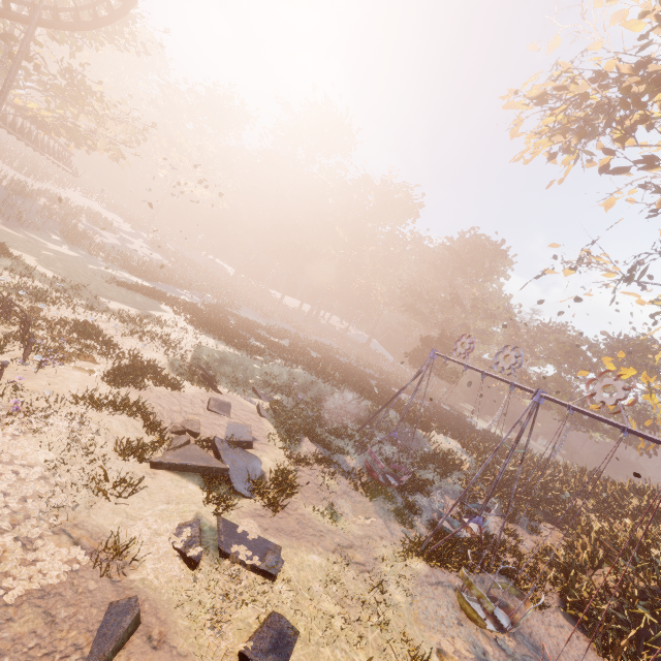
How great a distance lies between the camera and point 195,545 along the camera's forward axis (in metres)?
6.56

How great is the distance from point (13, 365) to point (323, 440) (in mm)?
11627

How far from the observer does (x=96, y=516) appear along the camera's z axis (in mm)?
6367

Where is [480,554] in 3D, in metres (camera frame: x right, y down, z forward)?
(5.26, 7.82, 11.56)

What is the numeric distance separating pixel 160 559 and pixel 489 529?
14622 millimetres

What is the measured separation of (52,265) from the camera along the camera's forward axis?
20.5m

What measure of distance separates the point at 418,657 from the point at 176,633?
4.91m

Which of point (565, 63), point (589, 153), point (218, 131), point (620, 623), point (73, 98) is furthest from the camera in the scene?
point (218, 131)

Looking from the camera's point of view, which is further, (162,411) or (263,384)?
(263,384)

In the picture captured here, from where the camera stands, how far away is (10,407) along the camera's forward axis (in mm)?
7695

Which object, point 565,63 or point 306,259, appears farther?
point 306,259

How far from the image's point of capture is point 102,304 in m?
19.1

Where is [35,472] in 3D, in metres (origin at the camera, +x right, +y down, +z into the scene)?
(-5.63, 2.71, 6.31)

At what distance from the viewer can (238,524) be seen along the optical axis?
7.94 m

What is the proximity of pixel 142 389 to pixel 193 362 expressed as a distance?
496 cm

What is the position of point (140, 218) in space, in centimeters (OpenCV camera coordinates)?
(-3086, -1825, 5381)

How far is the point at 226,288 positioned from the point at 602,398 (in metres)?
50.1

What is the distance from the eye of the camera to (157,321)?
19.3 m

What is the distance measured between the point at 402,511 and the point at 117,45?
40.4m

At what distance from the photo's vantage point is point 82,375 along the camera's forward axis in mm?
10617

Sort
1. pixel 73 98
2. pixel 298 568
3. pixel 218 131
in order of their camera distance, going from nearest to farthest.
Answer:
pixel 298 568 → pixel 73 98 → pixel 218 131

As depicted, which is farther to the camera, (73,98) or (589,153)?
(73,98)

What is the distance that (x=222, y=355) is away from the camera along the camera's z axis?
18984 mm
